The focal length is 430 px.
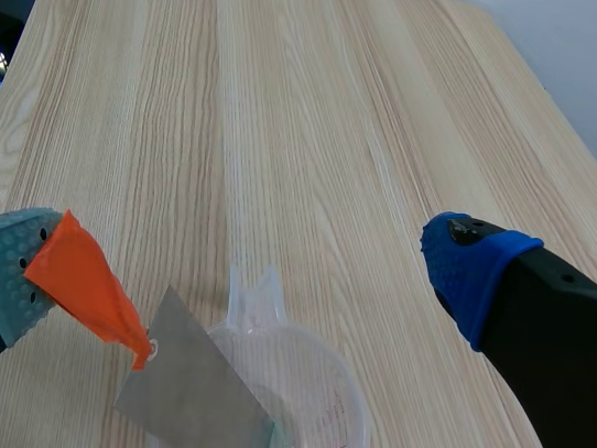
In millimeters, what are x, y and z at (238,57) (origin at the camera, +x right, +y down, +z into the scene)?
(-66, -182, 467)

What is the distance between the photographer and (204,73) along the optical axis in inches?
17.43

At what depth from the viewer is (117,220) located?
12.84 inches

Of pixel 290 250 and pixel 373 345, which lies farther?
pixel 290 250

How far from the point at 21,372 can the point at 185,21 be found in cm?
40.4

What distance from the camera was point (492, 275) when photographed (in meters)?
0.088

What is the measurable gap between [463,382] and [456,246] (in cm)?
23.7

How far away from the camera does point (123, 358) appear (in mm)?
270

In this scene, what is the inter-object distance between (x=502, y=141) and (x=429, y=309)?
232mm

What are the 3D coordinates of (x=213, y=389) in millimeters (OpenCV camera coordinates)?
(-34, 66, 173)

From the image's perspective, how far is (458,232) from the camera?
9.8 centimetres

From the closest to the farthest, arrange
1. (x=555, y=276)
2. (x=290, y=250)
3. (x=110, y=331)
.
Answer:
(x=555, y=276)
(x=110, y=331)
(x=290, y=250)

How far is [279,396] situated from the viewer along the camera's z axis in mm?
270

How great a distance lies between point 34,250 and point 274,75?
0.401 m

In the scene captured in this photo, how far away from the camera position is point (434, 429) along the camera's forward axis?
27.6 centimetres

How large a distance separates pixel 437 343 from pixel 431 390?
1.35 inches

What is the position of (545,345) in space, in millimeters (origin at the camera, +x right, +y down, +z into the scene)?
(44, 21, 77)

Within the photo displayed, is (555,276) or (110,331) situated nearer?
(555,276)

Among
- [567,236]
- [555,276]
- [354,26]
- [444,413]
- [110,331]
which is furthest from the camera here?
[354,26]

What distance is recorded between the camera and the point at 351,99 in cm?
45.4

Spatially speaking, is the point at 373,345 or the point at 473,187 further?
the point at 473,187

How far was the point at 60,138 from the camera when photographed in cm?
36.3

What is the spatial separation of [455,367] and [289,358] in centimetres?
11.7
